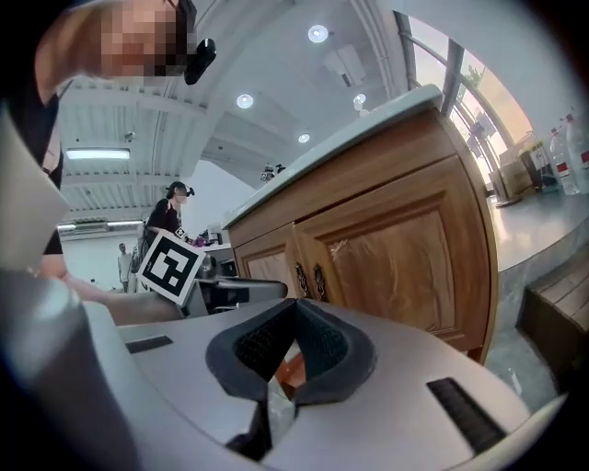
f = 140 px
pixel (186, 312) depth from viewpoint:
4.6 inches
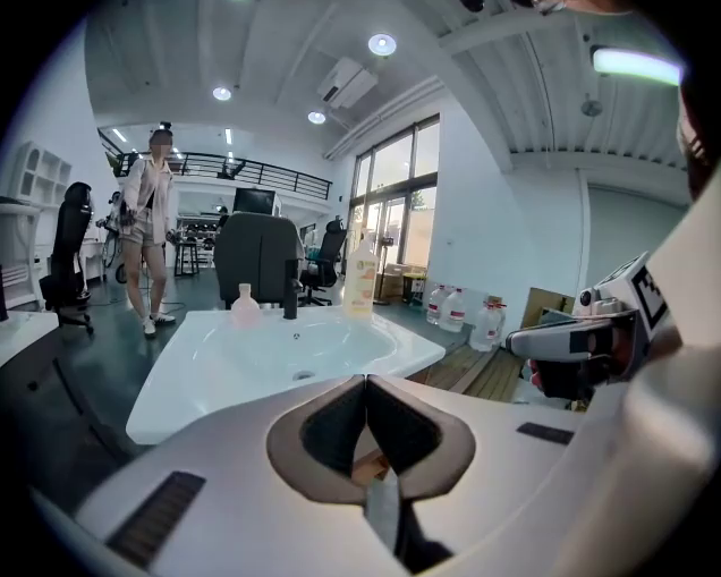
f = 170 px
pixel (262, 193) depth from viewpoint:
53.0 inches
